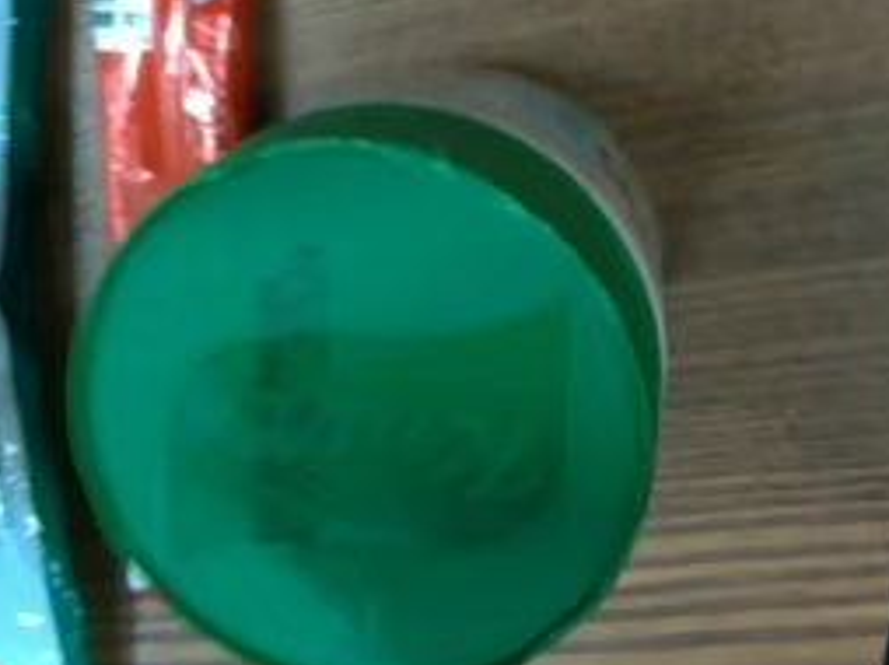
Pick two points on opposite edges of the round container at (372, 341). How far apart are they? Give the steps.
True size ~ 6.6 cm
Edges: (71, 386), (663, 386)
Size in pixels = 663 - 71 = 592 px
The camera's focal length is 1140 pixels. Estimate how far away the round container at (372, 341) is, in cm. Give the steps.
Depth = focal length * true size / size in pixels = 1140 * 6.6 / 592 = 12.7 cm
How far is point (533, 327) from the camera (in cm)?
11.5
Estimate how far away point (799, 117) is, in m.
0.18
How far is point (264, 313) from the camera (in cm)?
12.3
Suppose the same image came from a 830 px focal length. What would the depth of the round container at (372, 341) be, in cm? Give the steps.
Depth = focal length * true size / size in pixels = 830 * 6.6 / 592 = 9.3 cm
